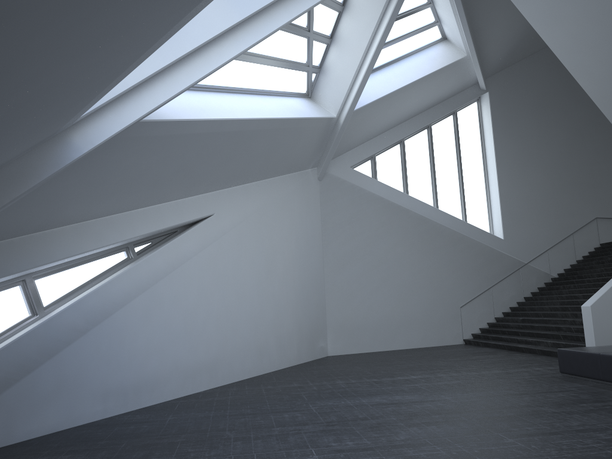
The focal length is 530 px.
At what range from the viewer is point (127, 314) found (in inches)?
345

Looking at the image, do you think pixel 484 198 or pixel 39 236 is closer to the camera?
pixel 39 236

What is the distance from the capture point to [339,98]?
49.5 ft

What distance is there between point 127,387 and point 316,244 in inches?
346

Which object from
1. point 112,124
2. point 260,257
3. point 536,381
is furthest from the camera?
point 260,257

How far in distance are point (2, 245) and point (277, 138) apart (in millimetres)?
7041

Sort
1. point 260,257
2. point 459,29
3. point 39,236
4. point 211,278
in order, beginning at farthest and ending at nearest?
point 459,29, point 260,257, point 211,278, point 39,236

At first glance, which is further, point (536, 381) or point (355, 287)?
point (355, 287)

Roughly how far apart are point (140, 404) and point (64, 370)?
1733 millimetres

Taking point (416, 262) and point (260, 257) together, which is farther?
point (416, 262)

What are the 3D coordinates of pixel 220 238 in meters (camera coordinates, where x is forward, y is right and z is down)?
(11.55, -1.86, 0.19)

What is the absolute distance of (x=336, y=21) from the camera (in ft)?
45.4

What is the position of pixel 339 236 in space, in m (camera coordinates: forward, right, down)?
(17.21, 1.10, 0.24)

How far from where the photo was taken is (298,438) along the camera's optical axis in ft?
20.5

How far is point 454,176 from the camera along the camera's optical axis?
2029cm

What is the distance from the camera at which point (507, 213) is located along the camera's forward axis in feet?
66.5

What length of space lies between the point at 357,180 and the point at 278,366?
720 cm

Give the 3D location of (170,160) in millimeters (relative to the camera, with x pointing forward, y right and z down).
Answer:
(9522, -2432, -1240)

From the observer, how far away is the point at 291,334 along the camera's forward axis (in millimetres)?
14262

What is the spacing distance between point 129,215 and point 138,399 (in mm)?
3171

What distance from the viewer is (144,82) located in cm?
744

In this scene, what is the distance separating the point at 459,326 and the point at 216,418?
12.8m

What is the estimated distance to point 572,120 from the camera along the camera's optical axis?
2255 centimetres
